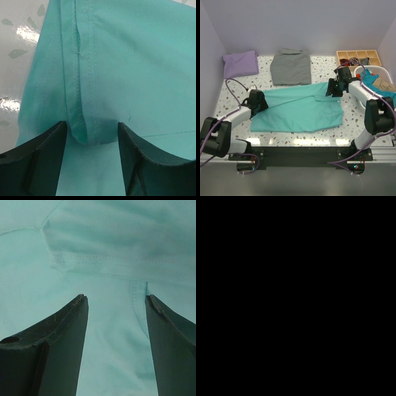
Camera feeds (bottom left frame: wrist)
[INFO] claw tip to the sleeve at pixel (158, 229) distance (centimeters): 6.9
